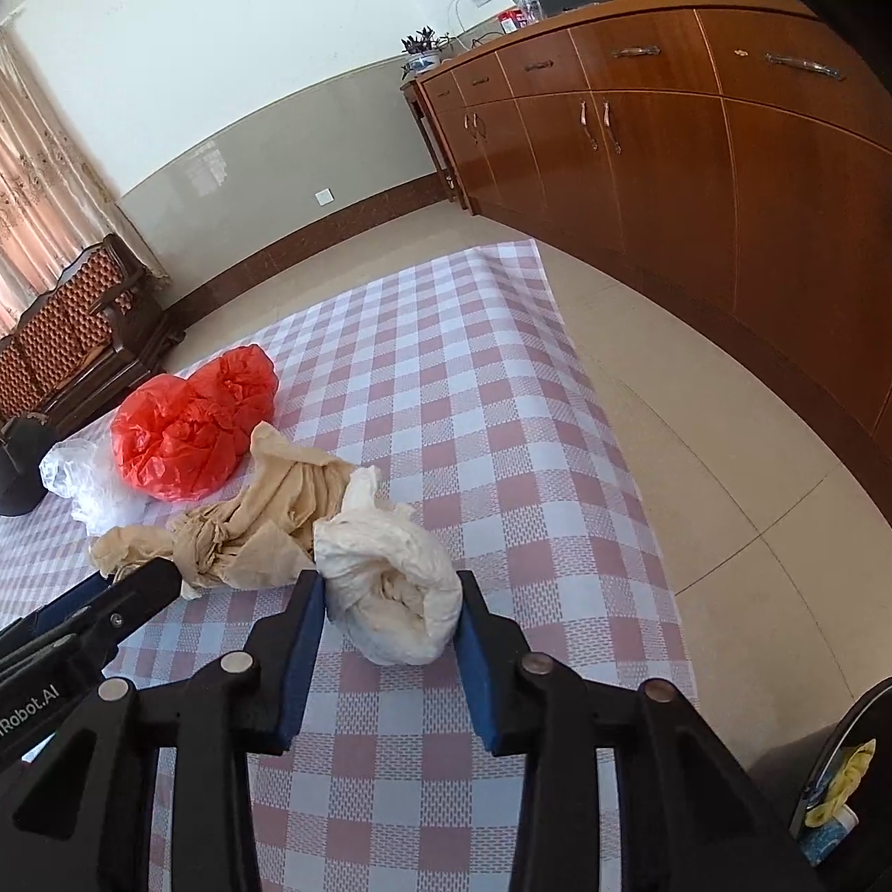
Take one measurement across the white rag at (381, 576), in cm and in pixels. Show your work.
Actual size ≈ 4.7 cm
Endpoints: (331, 519), (443, 647)
Size in pixels = √((443 − 331)² + (647 − 519)²) = 170 px
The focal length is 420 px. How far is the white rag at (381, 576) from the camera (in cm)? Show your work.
Distance from the camera = focal length × actual size ÷ size in pixels = 420 × 4.7 ÷ 170 = 11.6 cm
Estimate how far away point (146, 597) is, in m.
0.13
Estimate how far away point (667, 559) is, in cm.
50.6
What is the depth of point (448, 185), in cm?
190.2
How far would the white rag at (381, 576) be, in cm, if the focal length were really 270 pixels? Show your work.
Distance from the camera = focal length × actual size ÷ size in pixels = 270 × 4.7 ÷ 170 = 7.5 cm
